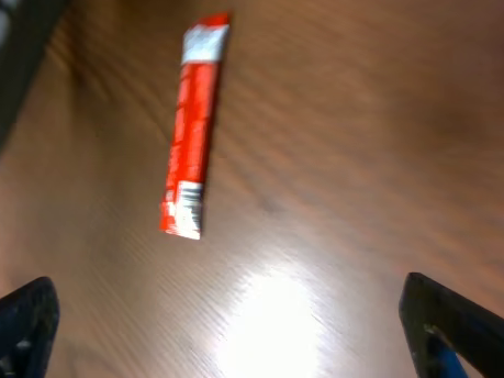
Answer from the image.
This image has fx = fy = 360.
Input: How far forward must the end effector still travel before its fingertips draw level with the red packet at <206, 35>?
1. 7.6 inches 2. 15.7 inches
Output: 1
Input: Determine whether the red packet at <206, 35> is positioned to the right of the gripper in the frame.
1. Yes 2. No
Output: 2
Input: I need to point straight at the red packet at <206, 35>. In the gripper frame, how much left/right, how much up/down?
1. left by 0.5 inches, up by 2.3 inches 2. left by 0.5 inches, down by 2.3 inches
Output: 1
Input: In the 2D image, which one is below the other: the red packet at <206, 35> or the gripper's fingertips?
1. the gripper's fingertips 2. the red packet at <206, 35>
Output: 1
